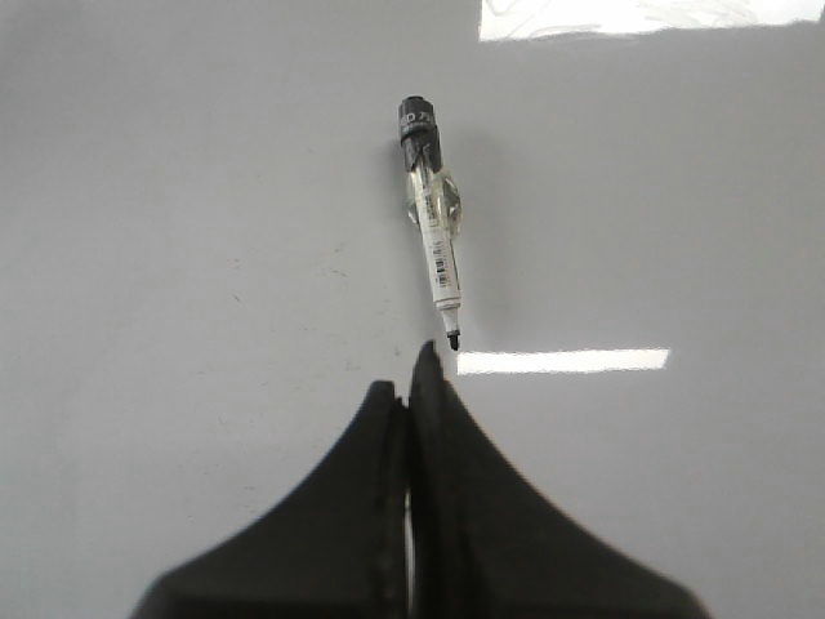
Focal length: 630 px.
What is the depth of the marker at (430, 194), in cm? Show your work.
True size ≈ 11.3 cm
Opposite edges: (407, 99), (459, 306)
Size in pixels = √((459 - 407)² + (306 - 99)²) = 213 px
Distance from the camera = focal length × true size / size in pixels = 630 × 11.3 / 213 = 33.4 cm
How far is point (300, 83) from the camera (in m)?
0.367
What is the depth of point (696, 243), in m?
0.347
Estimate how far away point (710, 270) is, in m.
0.344
